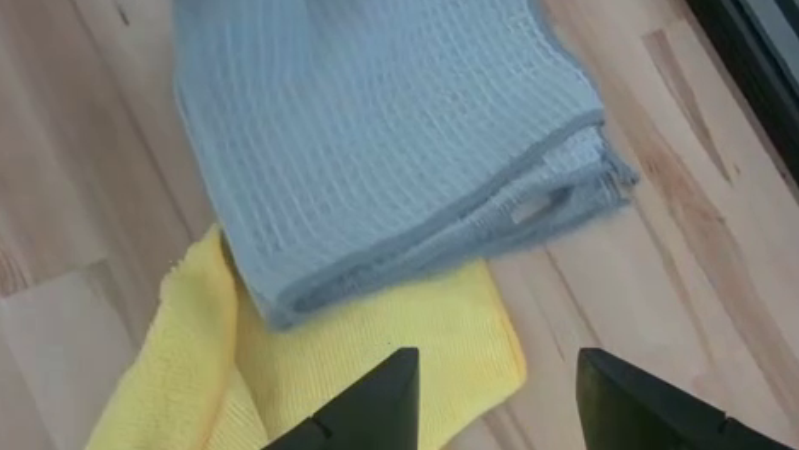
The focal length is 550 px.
- Camera frame question: should the TCP go up or down to point at the yellow towel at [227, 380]?
= down
- left or right to line up w/ the yellow towel?
= left
- So how far away from us is the yellow towel in this picture in inches? Leave out the unit.
= 8.2
